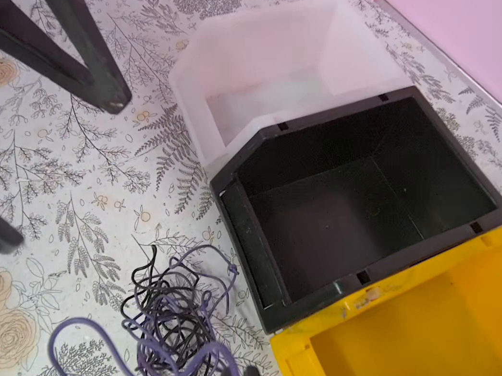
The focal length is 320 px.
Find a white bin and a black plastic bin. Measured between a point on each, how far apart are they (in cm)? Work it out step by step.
White bin: pixel (282, 62), depth: about 34.7 cm
Black plastic bin: pixel (353, 190), depth: about 30.8 cm
Gap in the image plane: about 14.4 cm
Depth gap = 34.7 - 30.8 = 3.9 cm
Distance = sqrt(gap in the image plane^2 + depth gap^2) = sqrt(14.4^2 + 3.9^2) = 14.9 cm
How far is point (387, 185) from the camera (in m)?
0.31
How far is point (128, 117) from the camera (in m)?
0.33
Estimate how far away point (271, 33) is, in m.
0.31
